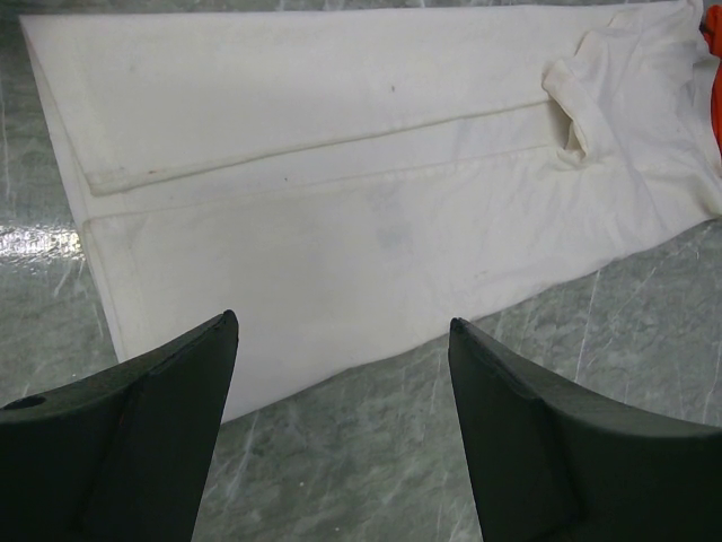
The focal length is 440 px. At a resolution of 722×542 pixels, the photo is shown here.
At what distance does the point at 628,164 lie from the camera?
1.453ft

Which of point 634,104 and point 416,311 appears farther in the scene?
point 634,104

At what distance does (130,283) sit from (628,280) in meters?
0.460

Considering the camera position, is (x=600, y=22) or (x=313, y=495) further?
(x=600, y=22)

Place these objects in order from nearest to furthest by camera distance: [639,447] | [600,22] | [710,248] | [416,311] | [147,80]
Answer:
[639,447], [147,80], [416,311], [600,22], [710,248]

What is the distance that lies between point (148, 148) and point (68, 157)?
1.69 inches

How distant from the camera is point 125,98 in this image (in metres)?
0.264

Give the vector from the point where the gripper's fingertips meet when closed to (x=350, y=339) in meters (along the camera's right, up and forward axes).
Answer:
(-0.001, -0.029, 0.163)

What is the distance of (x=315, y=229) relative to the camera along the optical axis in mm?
309

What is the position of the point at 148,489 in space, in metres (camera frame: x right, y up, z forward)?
(-0.043, -0.044, 0.089)

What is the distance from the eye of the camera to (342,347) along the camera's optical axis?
0.310 metres

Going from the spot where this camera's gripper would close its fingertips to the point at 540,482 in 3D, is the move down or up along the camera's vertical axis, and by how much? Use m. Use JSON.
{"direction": "down", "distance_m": 0.018}

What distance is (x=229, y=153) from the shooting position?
0.944 feet

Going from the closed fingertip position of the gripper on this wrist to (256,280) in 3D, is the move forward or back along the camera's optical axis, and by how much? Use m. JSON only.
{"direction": "forward", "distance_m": 0.140}

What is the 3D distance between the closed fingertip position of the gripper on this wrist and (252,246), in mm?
159

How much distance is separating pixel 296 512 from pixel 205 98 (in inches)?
11.04

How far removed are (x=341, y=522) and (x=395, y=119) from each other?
0.984ft

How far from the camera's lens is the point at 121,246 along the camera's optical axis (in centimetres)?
25.8

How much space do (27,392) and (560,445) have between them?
0.901 feet

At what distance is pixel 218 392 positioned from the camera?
131 millimetres

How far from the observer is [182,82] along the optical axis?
0.914 ft

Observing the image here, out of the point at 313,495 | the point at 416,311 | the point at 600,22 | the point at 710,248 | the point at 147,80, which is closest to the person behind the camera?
the point at 147,80

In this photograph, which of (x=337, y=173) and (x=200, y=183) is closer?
(x=200, y=183)

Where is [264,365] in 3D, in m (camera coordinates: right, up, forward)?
(-0.062, -0.060, 0.288)

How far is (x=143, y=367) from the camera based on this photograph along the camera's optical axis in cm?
9.7

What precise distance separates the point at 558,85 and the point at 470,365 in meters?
0.377

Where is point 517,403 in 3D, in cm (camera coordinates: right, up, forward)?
(3.1, -2.5, 8.5)
